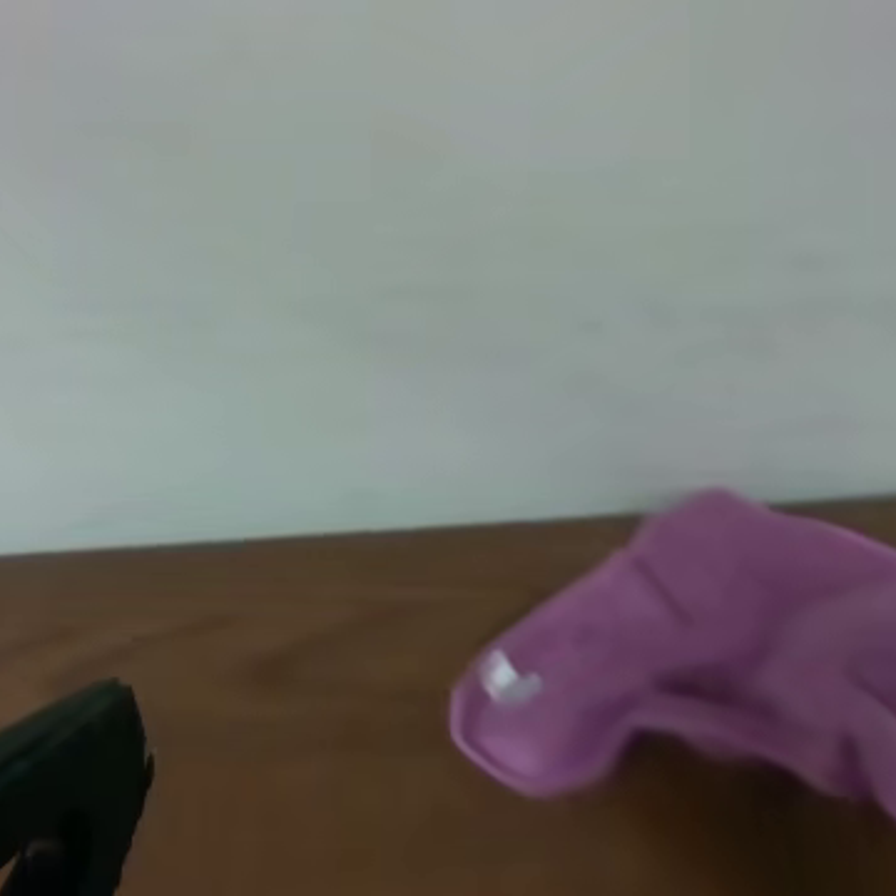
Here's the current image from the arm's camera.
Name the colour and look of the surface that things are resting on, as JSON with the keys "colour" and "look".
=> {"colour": "brown", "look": "wood grain"}
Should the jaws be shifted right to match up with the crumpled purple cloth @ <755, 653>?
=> yes
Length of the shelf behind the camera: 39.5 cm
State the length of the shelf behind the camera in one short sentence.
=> The shelf behind the camera is 39.5 cm long.
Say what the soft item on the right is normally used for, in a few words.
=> Possibly wiping or being worn
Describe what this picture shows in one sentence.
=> A crumpled purple piece of fabric with a small white mark lies on a brown wood-grain surface in front of a pale, plain background, with a dark gripper part at the lower left.
